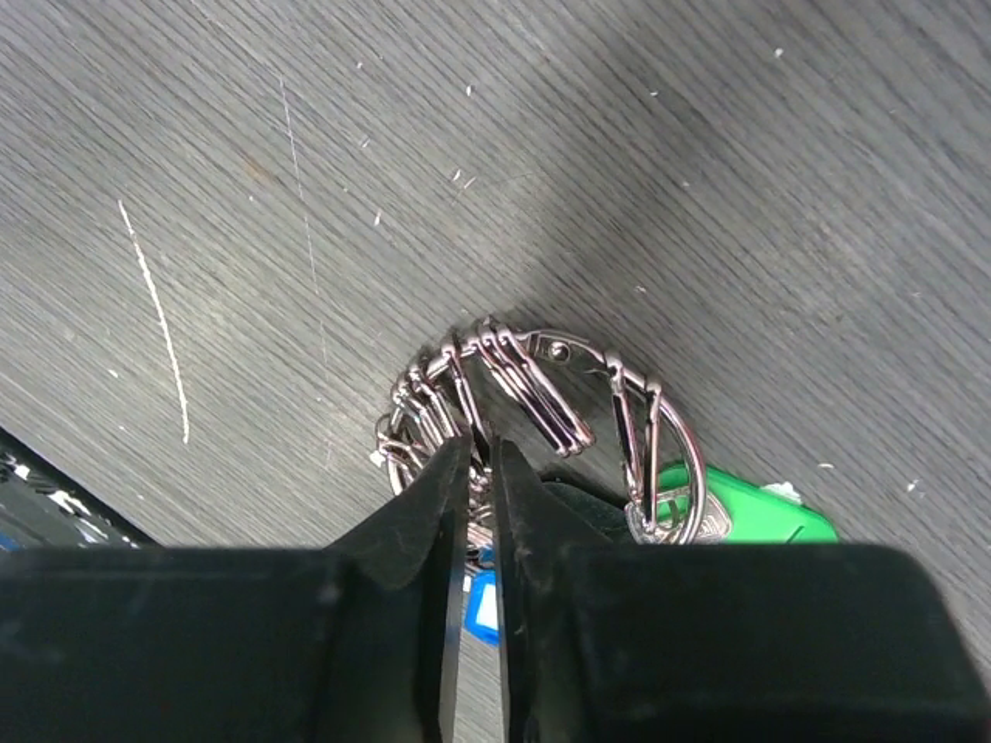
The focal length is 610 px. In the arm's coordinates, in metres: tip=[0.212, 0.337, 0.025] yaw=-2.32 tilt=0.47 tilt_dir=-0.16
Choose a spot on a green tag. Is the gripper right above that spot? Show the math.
Green tag: pixel (762, 517)
Spot straight below the gripper: (490, 427)
Offset right in the picture ~ 0.071 m
Offset up in the picture ~ -0.016 m
Picture right, in the arm's axes = (cos(yaw), sin(yaw)) = (cos(-2.32), sin(-2.32)) = (-0.681, -0.732)
Picture up, in the arm's axes = (-sin(yaw), cos(yaw)) = (0.732, -0.681)
Move = offset right * picture right + offset up * picture up = 0.071 * (-0.681, -0.732) + (-0.016) * (0.732, -0.681) = (-0.060, -0.041) m
Goal = tip + move = (0.212, 0.337) + (-0.060, -0.041) = (0.152, 0.296) m
Distance to move = sqrt((-0.060)**2 + (-0.041)**2) = 0.073 m
Lined up (within 0.02 m)? 0.073 >= 0.02, so no
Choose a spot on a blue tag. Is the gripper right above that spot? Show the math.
Blue tag: pixel (480, 626)
Spot straight below the gripper: (490, 427)
Offset right in the picture ~ -0.003 m
Offset up in the picture ~ -0.075 m
Picture right, in the arm's axes = (cos(yaw), sin(yaw)) = (cos(-2.32), sin(-2.32)) = (-0.681, -0.732)
Picture up, in the arm's axes = (-sin(yaw), cos(yaw)) = (0.732, -0.681)
Move = offset right * picture right + offset up * picture up = -0.003 * (-0.681, -0.732) + (-0.075) * (0.732, -0.681) = (-0.053, 0.053) m
Goal = tip + move = (0.212, 0.337) + (-0.053, 0.053) = (0.159, 0.390) m
Distance to move = sqrt((-0.053)**2 + 0.053**2) = 0.075 m
Lined up (within 0.02 m)? 0.075 >= 0.02, so no
